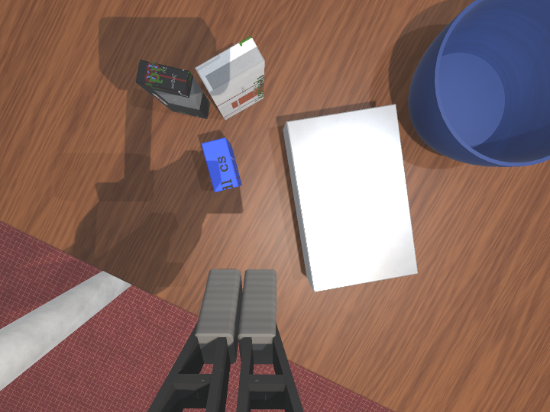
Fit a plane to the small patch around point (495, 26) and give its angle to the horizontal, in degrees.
76 deg
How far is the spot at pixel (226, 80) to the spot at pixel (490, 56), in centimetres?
25.8 centimeters
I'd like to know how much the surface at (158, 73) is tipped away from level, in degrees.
0 deg
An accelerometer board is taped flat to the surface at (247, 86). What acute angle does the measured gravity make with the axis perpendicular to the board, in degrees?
90 deg
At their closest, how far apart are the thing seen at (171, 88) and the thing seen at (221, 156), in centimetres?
2.8 centimeters
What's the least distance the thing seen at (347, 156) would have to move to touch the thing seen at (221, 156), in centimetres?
4.8 centimeters
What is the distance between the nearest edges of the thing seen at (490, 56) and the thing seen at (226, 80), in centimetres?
12.3 centimeters
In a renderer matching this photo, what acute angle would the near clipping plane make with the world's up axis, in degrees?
85 deg
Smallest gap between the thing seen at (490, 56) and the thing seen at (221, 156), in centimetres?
15.7 centimeters
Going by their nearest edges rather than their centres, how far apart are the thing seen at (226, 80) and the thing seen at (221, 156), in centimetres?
2.3 centimeters
